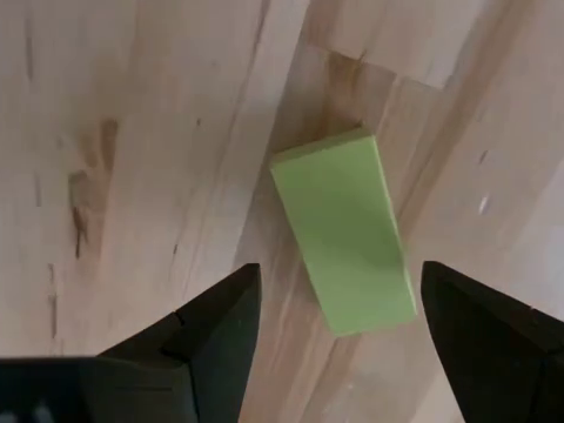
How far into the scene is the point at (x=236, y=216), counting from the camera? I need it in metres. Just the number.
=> 0.126
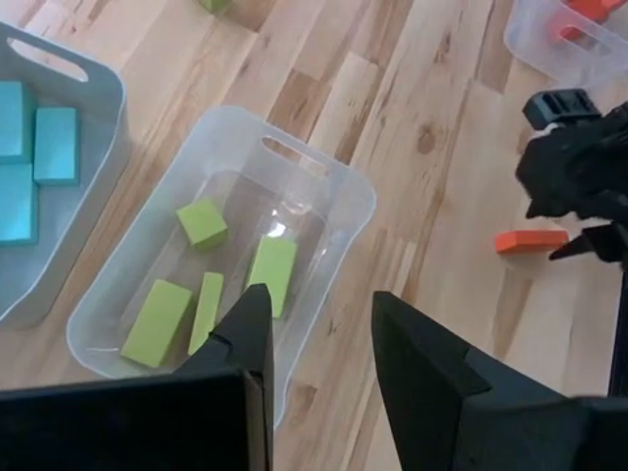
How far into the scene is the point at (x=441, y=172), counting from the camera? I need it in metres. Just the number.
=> 0.430
